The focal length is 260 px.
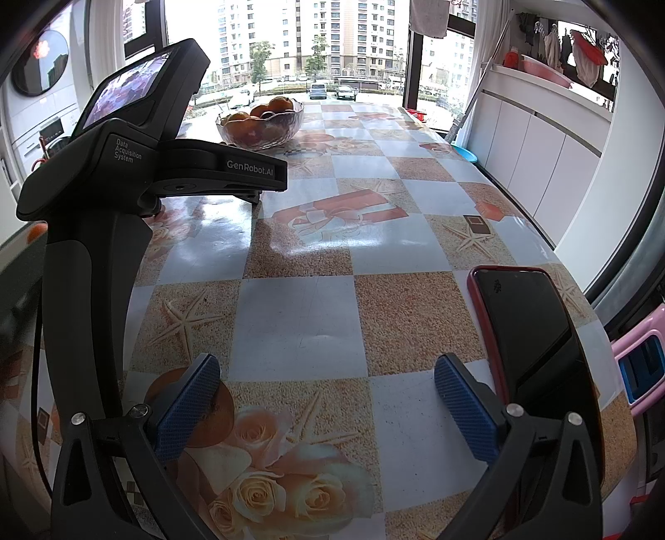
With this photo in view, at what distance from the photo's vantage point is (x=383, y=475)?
81mm

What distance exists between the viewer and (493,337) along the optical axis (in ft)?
0.370

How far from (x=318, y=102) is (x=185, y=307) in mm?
585

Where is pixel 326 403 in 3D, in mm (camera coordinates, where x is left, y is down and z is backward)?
(0, 52, -103)

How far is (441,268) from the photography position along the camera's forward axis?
155 mm

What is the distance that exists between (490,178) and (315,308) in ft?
5.889

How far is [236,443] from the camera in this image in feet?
0.291

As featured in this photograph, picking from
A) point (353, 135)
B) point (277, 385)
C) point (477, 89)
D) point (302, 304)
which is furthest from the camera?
point (477, 89)

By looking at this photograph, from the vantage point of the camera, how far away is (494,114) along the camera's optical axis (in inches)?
43.43

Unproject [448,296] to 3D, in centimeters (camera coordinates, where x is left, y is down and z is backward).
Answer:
(-7.3, 0.8, -14.1)

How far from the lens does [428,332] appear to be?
0.413 feet

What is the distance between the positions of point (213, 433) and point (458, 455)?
10.9 centimetres

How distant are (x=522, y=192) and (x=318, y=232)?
5.060ft

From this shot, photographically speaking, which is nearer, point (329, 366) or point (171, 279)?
point (329, 366)

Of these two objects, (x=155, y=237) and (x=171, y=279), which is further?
(x=155, y=237)

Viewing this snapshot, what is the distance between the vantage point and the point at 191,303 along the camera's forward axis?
0.452ft

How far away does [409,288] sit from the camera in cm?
14.5
